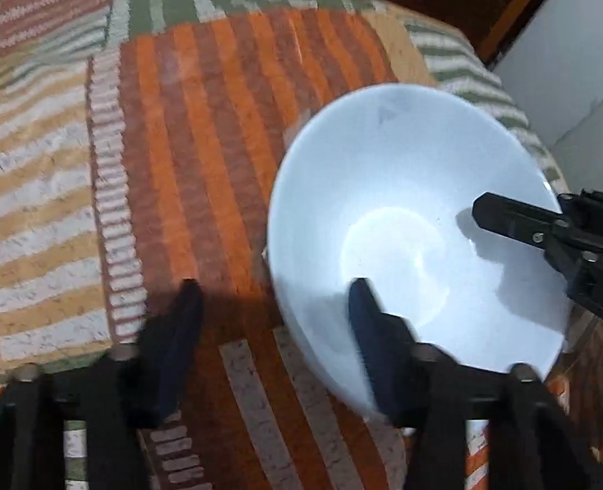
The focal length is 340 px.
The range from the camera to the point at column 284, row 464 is 12.2 cm.
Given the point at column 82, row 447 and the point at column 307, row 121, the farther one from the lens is the point at column 307, row 121.
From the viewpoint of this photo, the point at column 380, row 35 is 20.7 cm away.
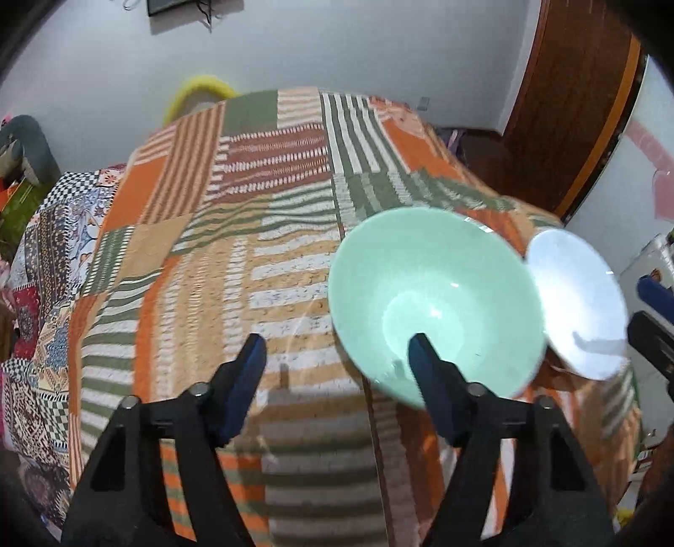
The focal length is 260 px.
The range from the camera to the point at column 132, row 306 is 19.3 cm.
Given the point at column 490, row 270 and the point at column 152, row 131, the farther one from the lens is the point at column 152, row 131.
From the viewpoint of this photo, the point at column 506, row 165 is 146.8 cm away.
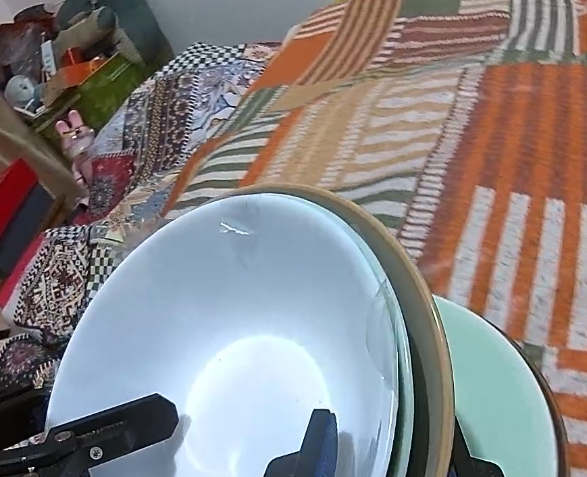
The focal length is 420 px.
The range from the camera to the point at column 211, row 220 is 15.4 cm.
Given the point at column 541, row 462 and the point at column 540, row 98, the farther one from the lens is the point at column 540, row 98.
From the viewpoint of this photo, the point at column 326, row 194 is 13.4 cm away.
